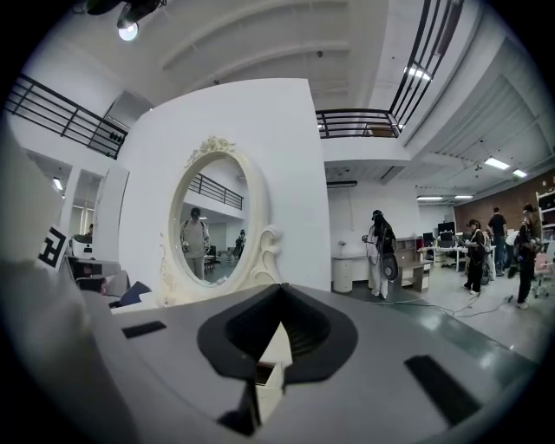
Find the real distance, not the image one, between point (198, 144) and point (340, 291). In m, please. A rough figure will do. 3.2 m.
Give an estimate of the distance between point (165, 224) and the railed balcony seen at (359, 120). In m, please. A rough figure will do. 3.4 m.
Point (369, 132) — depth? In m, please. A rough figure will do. 2.0 m.
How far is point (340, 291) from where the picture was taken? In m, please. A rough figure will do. 2.5 m.
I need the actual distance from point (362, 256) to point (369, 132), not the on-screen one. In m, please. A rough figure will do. 2.6 m.
